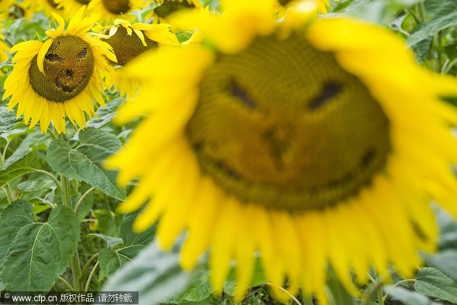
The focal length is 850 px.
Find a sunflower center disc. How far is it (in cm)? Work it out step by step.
Pixel: (288, 126)
Edge pixels: (198, 102), (387, 154)
Span in the image = sqrt((387 - 198)^2 + (154 - 102)^2) = 196 px
True span ≈ 16.0 cm
Depth = focal length * true span / span in the image = 850 * 16.0 / 196 = 69.4 cm
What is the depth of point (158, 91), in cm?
66.8
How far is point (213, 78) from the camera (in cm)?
69.9
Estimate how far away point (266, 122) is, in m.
0.69
